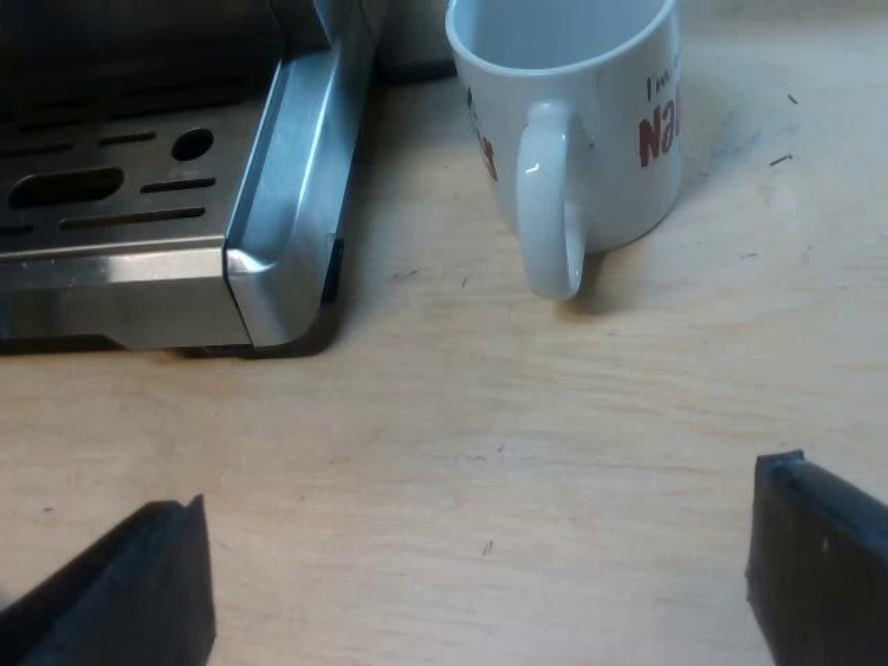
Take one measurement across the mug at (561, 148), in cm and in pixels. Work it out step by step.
Real size ≈ 7.8 cm
Edge pixels: (482, 150), (682, 147)
Size in the image = √((682 - 482)² + (150 - 147)²) = 200 px
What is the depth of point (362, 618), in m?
0.288
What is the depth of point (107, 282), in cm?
33.2
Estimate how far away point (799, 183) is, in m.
0.347
